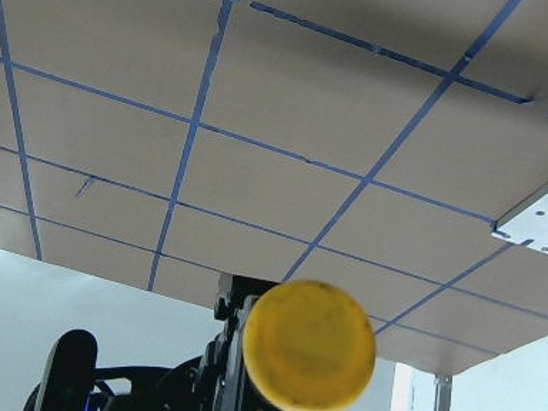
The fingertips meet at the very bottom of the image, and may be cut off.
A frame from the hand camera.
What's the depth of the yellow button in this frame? 7.0 inches
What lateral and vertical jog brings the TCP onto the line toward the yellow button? left by 0.3 inches, then up by 0.3 inches
